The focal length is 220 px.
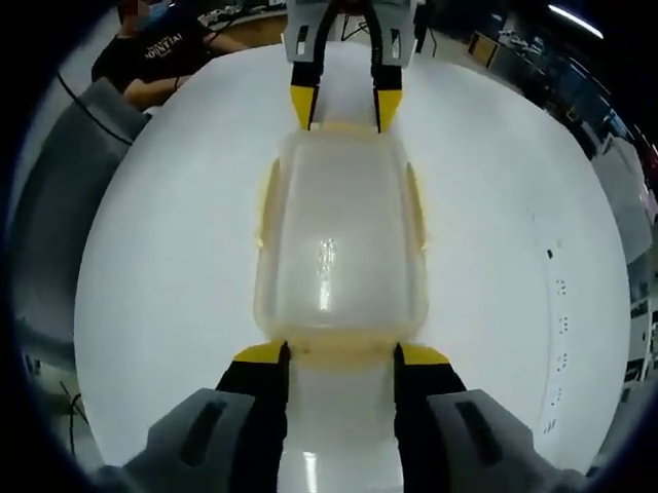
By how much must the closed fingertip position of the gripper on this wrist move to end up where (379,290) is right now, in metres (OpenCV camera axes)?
(0.016, -0.030, 0.006)

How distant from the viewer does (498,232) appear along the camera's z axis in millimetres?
159

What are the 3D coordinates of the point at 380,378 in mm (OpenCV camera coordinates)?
(27, 79, 115)

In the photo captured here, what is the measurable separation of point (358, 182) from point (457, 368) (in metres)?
0.158

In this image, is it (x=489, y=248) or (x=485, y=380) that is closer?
(x=485, y=380)

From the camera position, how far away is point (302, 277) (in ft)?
0.446

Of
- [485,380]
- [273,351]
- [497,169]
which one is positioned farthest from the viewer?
[497,169]

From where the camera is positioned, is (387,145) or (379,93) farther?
(387,145)

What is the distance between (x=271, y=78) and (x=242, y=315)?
0.323 meters

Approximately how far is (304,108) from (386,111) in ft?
0.227

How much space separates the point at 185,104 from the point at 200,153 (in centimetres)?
17.6

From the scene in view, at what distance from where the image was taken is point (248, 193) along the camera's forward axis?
0.163 metres

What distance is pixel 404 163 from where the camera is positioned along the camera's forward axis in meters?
0.175

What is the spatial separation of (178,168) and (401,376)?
26.0 centimetres

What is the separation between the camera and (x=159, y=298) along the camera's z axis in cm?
12.9

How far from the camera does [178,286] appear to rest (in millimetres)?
134

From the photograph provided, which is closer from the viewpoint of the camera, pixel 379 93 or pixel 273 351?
pixel 273 351

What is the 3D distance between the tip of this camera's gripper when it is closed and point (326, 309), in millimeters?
26

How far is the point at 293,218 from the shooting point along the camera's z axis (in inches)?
5.93

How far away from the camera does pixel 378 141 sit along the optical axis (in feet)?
0.603

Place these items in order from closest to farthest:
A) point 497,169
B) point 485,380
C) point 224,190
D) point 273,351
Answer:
point 273,351 < point 485,380 < point 224,190 < point 497,169

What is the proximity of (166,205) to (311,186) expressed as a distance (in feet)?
0.476

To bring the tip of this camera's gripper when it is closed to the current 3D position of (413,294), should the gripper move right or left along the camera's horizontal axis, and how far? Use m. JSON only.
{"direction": "right", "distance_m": 0.038}

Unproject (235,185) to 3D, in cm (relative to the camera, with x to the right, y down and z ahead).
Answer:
(-8.6, -5.5, 16.6)

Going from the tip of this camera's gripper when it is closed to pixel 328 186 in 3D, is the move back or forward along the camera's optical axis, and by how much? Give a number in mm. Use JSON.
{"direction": "forward", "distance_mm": 33}

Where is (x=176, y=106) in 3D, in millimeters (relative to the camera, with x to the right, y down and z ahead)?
(-273, -244, 230)

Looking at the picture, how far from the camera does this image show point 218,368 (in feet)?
0.382
